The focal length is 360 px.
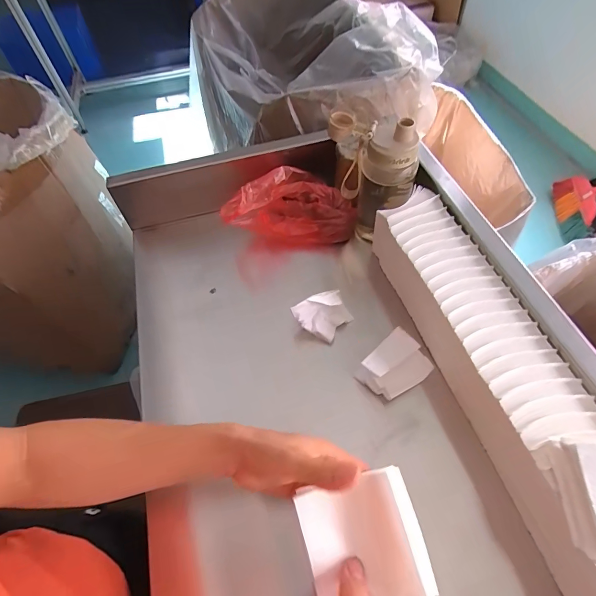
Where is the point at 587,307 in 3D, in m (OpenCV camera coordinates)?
(0.661, 0.021, 0.820)

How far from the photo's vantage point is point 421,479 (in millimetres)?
424

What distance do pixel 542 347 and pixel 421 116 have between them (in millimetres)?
615

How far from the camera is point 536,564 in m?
0.380

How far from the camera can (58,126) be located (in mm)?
1000

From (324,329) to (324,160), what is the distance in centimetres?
34.3

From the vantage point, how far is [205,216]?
2.258 ft

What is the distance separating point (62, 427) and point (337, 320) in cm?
35.5

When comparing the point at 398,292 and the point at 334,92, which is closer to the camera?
the point at 398,292

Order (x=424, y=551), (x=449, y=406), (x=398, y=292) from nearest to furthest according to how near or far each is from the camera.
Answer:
(x=424, y=551)
(x=449, y=406)
(x=398, y=292)

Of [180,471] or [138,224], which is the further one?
[138,224]

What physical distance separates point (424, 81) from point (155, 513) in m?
0.903

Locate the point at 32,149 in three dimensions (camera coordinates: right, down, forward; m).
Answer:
(-0.671, -0.375, 0.905)

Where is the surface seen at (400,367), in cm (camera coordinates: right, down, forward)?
(13.6, 9.2, 47.5)

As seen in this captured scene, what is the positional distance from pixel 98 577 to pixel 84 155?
1.142 meters

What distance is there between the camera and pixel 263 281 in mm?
596

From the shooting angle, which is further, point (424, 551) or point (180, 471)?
point (180, 471)

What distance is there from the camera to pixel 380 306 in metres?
0.576

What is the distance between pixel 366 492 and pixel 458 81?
2.713 metres

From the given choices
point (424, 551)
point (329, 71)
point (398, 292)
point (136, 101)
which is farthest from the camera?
point (136, 101)

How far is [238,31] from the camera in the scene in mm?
1020

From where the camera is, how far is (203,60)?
1093 mm

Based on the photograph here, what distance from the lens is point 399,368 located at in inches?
18.65
